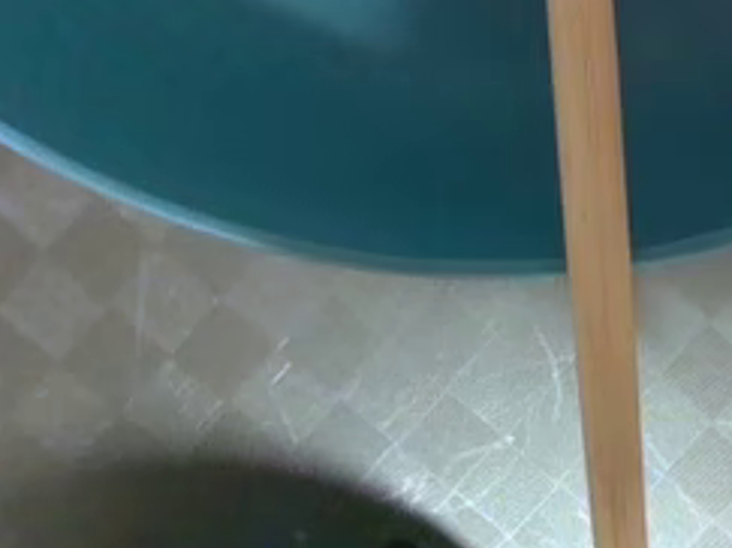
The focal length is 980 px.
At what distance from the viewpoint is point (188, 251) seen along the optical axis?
0.169 m

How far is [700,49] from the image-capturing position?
14.3 cm

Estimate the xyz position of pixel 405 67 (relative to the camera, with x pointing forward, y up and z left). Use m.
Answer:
(0.152, 0.032, -0.006)

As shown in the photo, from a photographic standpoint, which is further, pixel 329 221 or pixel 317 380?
pixel 317 380

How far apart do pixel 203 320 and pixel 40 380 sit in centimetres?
2.8

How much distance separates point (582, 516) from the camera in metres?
0.165

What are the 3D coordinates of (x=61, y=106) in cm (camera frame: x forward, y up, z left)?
(12.3, 1.9, 3.4)

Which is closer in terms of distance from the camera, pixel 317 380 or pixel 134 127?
pixel 134 127

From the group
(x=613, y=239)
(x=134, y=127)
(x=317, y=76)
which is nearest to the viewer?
(x=613, y=239)

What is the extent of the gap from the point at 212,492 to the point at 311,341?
0.031 metres

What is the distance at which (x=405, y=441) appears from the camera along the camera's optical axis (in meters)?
0.168

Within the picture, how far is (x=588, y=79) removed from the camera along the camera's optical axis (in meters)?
0.105

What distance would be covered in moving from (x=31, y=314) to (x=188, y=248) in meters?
0.027

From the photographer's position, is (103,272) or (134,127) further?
(103,272)

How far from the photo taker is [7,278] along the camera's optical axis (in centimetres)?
17.4

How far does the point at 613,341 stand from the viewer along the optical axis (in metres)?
0.103

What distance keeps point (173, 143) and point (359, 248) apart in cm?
2.8

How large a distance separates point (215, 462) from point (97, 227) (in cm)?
4.3

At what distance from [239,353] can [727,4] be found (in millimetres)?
97

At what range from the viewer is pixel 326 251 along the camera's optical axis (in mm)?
114

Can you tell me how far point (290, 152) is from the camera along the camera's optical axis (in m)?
0.130

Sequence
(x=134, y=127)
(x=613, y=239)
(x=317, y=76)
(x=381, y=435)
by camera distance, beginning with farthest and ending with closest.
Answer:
1. (x=381, y=435)
2. (x=317, y=76)
3. (x=134, y=127)
4. (x=613, y=239)

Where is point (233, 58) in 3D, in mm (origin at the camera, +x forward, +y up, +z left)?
(145, 30, 18)
